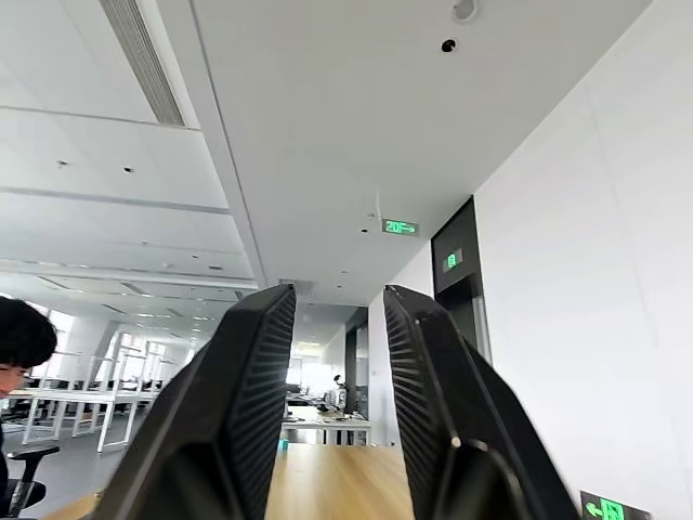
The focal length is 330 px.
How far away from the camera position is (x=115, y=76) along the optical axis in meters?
1.251

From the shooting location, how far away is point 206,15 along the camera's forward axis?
1.029 meters

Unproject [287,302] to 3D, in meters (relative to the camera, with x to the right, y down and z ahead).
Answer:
(-0.016, 0.007, 0.086)

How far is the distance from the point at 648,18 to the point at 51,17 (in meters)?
1.878

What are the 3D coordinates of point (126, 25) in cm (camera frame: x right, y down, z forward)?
(-74.1, -83.7, 107.5)

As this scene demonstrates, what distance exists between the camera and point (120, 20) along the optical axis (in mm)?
1058

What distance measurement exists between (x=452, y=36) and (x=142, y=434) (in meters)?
1.336

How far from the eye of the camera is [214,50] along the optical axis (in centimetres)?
113.2

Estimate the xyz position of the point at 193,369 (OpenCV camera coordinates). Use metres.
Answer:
(-0.029, 0.017, 0.062)

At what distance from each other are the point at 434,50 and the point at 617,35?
1.895 feet

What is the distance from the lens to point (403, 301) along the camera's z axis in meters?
0.078

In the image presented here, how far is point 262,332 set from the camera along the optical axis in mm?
69

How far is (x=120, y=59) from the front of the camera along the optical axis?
3.885ft

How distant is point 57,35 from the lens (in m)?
1.085

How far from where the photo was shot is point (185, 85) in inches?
50.05
